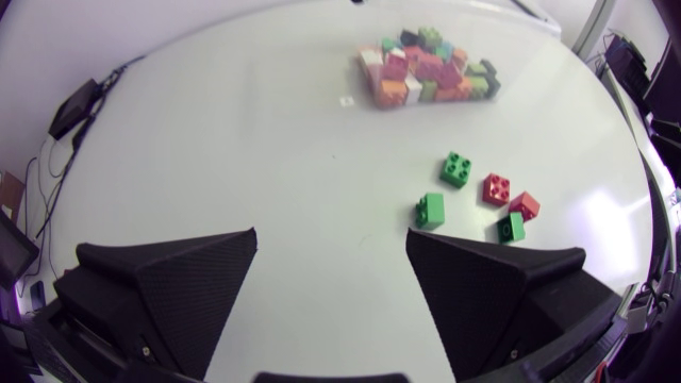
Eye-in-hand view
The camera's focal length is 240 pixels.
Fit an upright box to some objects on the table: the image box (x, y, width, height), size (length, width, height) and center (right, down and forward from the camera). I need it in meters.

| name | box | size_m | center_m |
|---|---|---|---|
| green toy block | [497, 212, 29, 32] | [0.031, 0.023, 0.031] | [0.203, 0.050, 0.234] |
| green toy block | [415, 193, 30, 37] | [0.032, 0.024, 0.032] | [0.093, 0.025, 0.245] |
| green toy block | [439, 152, 32, 36] | [0.034, 0.034, 0.021] | [0.138, -0.023, 0.269] |
| green toy block | [419, 81, 18, 21] | [0.025, 0.007, 0.048] | [0.118, -0.129, 0.297] |

